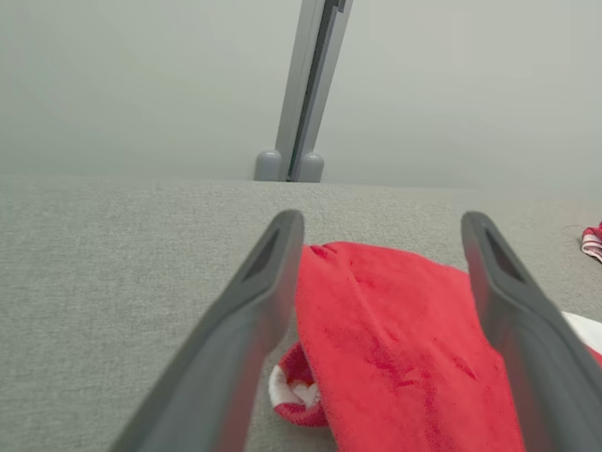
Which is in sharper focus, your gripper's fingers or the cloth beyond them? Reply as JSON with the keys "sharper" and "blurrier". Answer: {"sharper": "cloth", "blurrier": "gripper fingers"}
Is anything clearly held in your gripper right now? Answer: No, nothing is clearly held.
Is the surface at (280, 407) nearer to the camera than the spot at pixel (397, 363), or the other way round? Answer: The spot at pixel (397, 363).
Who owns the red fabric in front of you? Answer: I can't tell who owns it from a photo.
